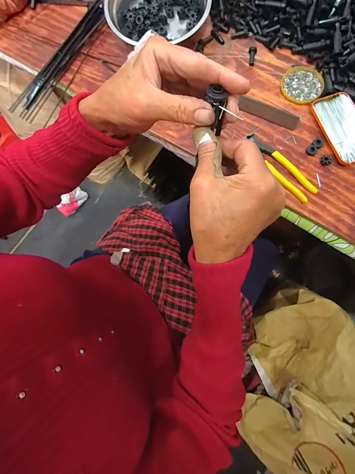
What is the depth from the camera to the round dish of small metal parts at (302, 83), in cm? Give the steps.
Opposite edges: (280, 85), (324, 85)
Actual size across the view: about 9.2 cm
Size in the image = 324 - 280 = 44 px
Focal length: about 240 px
Distance from the camera = focal length * actual size / size in the image = 240 * 9.2 / 44 = 50.2 cm
